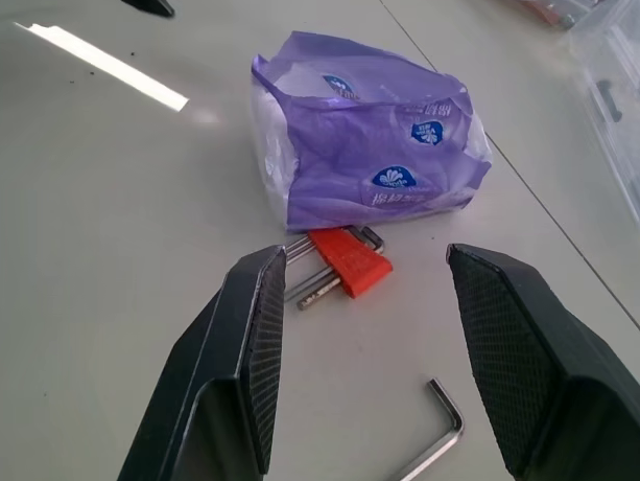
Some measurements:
The loose hex key @ (434, 447) — depth?
18.1 cm

Taking 40 cm as the threshold, is the hex key holder @ (347, 262) beyond it from the camera?
No

how far away is pixel (44, 31) from the camera in this shot
30.3 cm

depth of pixel (526, 186)
30.4 cm

What's the depth to pixel (464, 153)?
24.4 cm

How far off is pixel (187, 354) from whoever took this picture?
6.4 cm

i need the depth for pixel (497, 319)
7.7 cm

camera to pixel (356, 95) longer than camera to pixel (515, 180)?
No

